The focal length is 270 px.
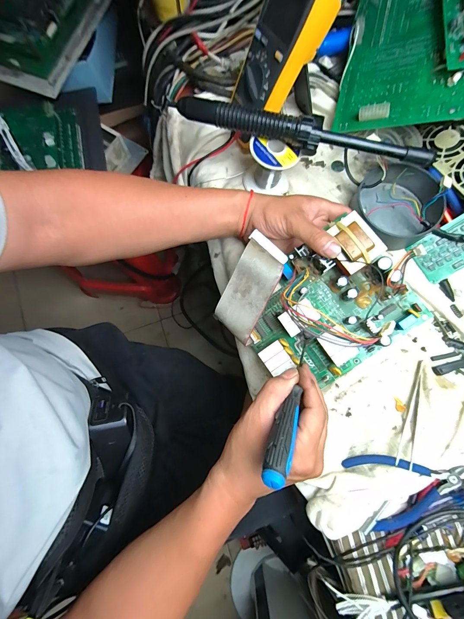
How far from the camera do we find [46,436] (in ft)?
0.863

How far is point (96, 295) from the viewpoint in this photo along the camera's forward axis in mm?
1038

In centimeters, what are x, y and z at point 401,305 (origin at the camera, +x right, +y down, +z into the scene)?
(19.7, -0.4, 31.6)

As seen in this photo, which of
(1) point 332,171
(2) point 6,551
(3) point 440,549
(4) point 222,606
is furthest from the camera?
(4) point 222,606

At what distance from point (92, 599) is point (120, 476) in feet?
0.359

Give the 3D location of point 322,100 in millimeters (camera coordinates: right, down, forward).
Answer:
(134, -310, 406)

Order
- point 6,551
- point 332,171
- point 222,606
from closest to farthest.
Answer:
point 6,551 → point 332,171 → point 222,606

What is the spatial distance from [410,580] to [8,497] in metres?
0.413

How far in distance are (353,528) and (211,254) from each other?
0.383 m

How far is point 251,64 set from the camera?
0.348m

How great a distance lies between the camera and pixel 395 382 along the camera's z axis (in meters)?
0.334

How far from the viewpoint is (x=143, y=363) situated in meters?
0.435

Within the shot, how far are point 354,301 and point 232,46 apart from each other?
0.443 m

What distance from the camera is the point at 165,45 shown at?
1.485ft

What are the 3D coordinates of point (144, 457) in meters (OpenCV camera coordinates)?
(-0.126, 0.215, 0.395)

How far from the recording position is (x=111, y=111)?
71.5 cm

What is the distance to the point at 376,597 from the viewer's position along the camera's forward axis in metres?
0.292

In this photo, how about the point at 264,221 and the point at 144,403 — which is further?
the point at 144,403

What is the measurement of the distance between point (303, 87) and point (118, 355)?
1.588 feet

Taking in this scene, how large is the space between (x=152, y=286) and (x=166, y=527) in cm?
72.4

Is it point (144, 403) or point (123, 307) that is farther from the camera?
point (123, 307)

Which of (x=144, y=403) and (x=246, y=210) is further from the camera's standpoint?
(x=144, y=403)

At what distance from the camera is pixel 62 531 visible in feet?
0.910
